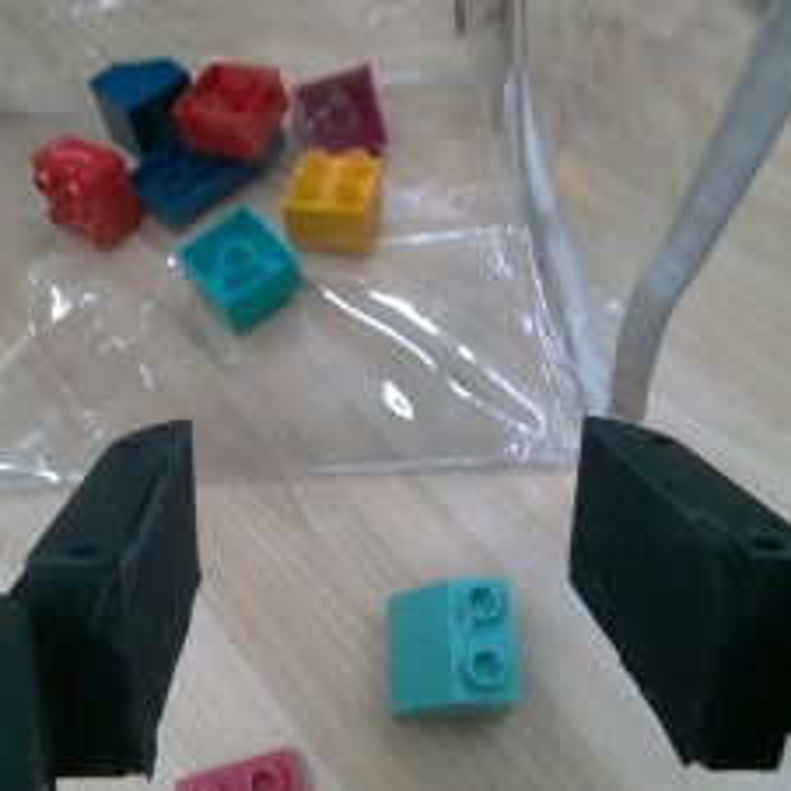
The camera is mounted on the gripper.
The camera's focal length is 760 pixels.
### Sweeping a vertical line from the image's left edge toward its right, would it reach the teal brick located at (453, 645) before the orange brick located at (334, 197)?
no

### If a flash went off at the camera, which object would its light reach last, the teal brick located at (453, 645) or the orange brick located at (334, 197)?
the orange brick

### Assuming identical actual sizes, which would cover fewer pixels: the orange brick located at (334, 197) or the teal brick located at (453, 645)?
the orange brick

